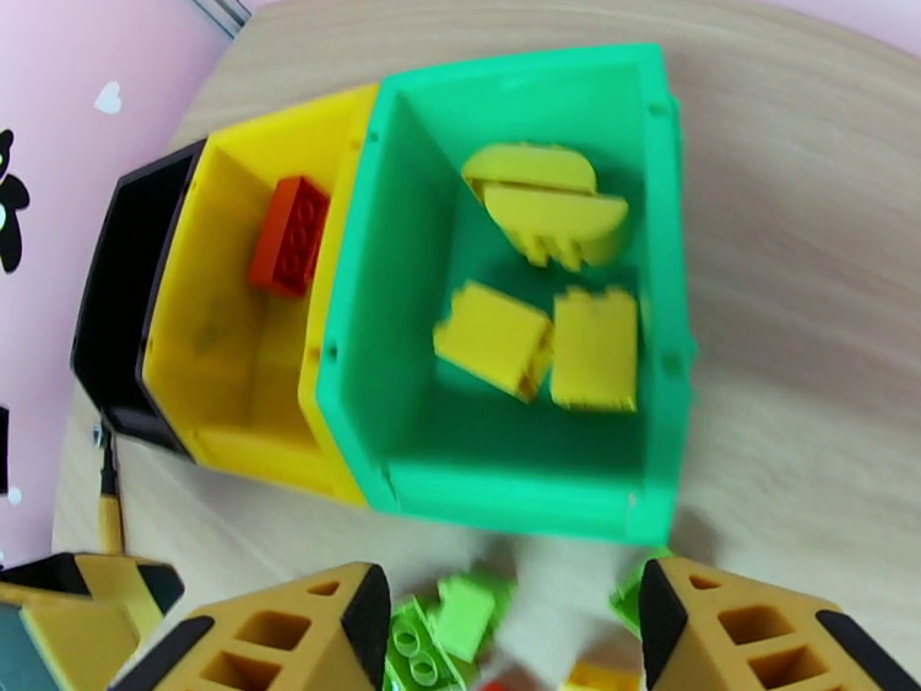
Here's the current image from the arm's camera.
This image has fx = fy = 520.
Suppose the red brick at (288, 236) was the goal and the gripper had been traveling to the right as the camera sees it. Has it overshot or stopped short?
overshot
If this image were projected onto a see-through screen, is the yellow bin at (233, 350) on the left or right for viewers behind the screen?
right
